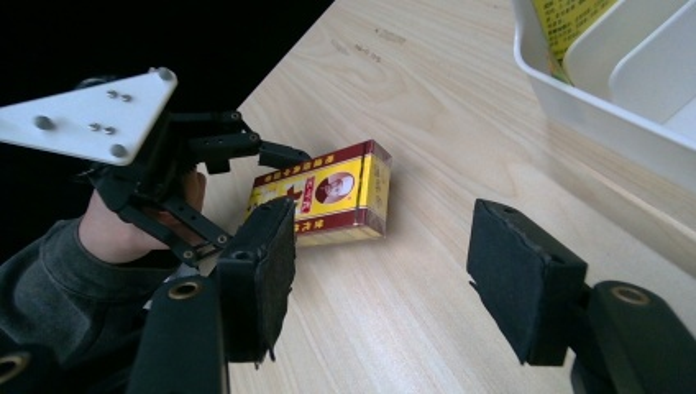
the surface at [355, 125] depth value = 30.8 cm
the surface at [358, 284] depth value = 23.4 cm
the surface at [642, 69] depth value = 14.0 cm
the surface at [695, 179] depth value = 13.7 cm
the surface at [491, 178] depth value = 21.3 cm
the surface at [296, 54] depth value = 42.8 cm
